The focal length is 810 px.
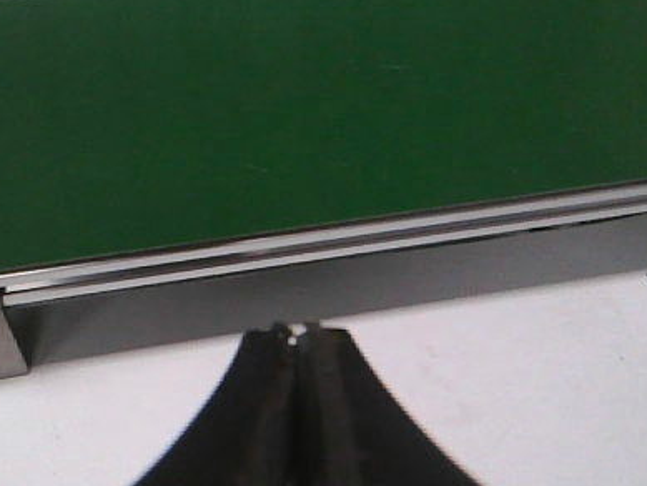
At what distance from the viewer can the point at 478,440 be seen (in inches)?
13.19

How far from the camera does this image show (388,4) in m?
0.377

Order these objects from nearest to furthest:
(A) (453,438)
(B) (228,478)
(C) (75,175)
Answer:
(B) (228,478) < (C) (75,175) < (A) (453,438)

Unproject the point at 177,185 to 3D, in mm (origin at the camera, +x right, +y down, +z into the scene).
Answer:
(-56, -22, 308)

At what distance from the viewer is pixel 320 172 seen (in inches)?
12.47

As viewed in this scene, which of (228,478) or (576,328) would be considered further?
(576,328)

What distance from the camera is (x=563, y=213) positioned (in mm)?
328

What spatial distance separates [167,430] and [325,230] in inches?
4.07

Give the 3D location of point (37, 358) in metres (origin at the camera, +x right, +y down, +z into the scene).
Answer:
(-0.119, 0.048, 0.339)

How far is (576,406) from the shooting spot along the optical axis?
34.7cm

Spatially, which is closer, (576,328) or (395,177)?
(395,177)

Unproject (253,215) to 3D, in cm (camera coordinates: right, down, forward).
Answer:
(-2.6, -1.0, 30.3)

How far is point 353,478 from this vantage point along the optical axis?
8.0 cm

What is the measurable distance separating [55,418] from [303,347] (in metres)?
0.240

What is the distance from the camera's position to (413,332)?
36.1cm

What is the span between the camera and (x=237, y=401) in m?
0.097

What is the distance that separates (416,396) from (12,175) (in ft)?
0.603

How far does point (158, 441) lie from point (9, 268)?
9.2cm

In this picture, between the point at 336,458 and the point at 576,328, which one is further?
the point at 576,328

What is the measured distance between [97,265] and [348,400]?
0.690 feet

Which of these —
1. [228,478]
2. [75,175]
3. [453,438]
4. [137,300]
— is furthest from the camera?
[137,300]

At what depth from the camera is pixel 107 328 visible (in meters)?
0.350

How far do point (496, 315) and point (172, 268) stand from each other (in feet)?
0.495
